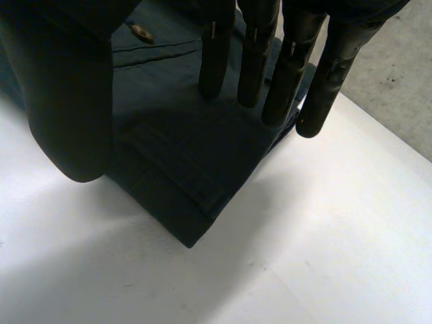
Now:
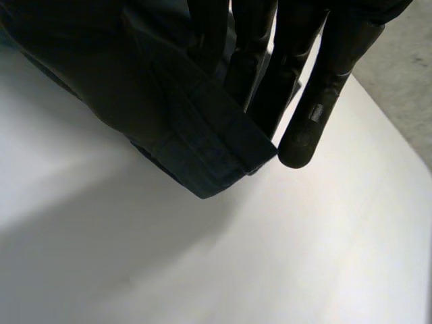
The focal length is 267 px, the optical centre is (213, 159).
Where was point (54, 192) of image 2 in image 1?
out of view
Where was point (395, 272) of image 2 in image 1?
out of view
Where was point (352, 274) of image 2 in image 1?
out of view
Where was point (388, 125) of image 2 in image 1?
out of view
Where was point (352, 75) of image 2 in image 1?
[417, 153]
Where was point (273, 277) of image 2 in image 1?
out of view
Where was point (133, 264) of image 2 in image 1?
out of view
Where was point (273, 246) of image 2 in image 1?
out of view
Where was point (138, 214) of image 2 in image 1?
out of view
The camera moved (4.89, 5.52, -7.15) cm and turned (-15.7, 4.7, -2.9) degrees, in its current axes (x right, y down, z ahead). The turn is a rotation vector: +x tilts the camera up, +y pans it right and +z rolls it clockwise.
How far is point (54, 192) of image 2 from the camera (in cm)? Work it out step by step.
Same point in image 1: out of view, so can't triangulate
Depth by eye ~ 19.9 cm
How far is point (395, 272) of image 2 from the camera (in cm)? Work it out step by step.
Same point in image 1: out of view, so can't triangulate
Depth by eye ~ 37.4 cm
